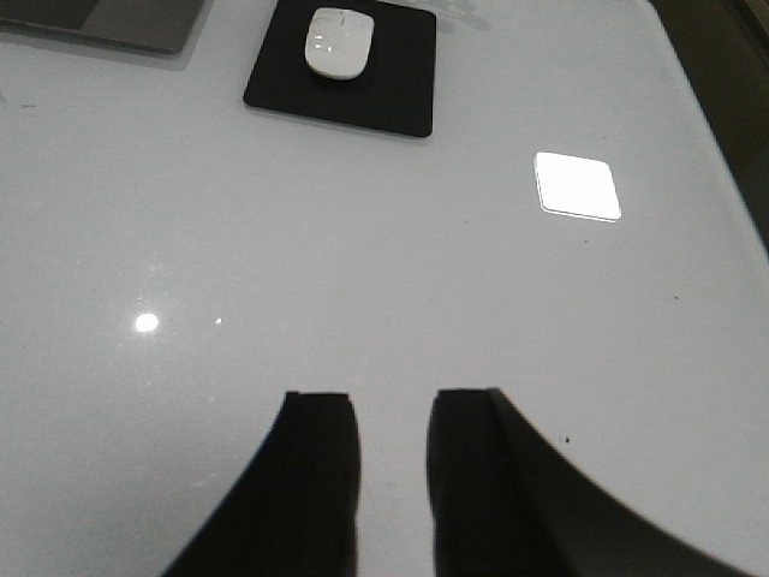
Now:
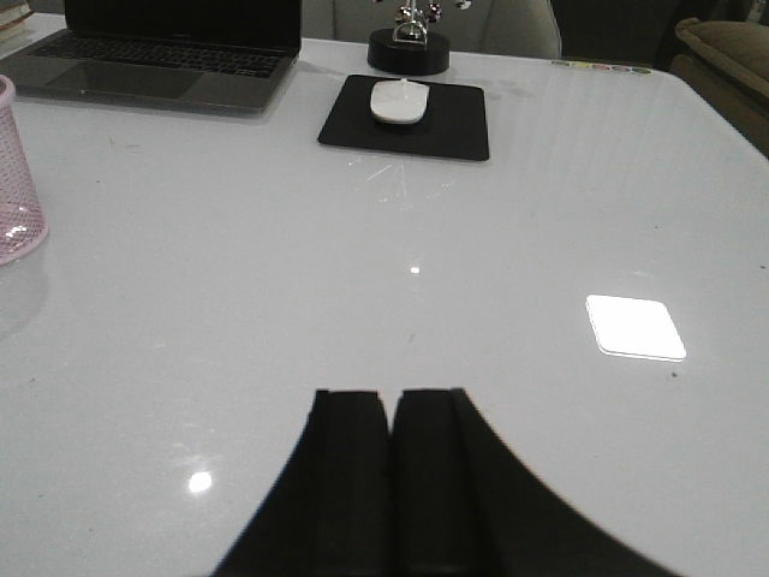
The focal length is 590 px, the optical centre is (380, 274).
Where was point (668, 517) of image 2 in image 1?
out of view
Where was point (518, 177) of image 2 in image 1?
[460, 162]
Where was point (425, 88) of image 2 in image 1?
[370, 21]
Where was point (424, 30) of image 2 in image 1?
out of view
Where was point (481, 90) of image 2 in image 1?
[433, 17]
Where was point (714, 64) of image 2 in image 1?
out of view
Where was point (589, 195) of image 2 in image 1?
[529, 190]
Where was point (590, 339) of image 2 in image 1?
hidden
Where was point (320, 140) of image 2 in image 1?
[246, 98]
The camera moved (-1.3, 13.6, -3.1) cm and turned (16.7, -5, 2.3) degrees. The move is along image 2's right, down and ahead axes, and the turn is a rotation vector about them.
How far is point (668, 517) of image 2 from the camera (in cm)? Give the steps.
Same point in image 1: out of view, so can't triangulate
Depth ≈ 26.7 cm
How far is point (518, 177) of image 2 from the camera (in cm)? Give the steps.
Same point in image 1: (460, 162)
Lens distortion: small
Without the rotation = (460, 162) rotated by (-16.7, 5, -2.3) degrees = (511, 331)
Disparity in y = 331 - 177 = 154 px
Pixels from centre = 331 - 274 = 57 px
Depth = (focal length × move down - pixels from centre × move ahead) / disparity = (590 × 13.6 - 57 × (-3.1)) / 154 = (8024 - (-176.7)) / 154 = 8200.7 / 154 = 53.3 cm
